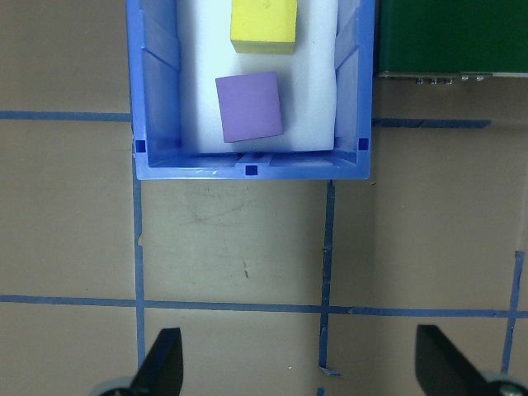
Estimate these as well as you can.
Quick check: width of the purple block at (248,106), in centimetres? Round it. I'd put it at 6 centimetres.
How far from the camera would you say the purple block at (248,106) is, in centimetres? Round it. Roughly 36 centimetres.
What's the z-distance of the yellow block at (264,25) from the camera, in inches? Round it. Maybe 14 inches.
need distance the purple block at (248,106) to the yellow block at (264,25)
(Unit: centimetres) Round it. They're about 7 centimetres apart.
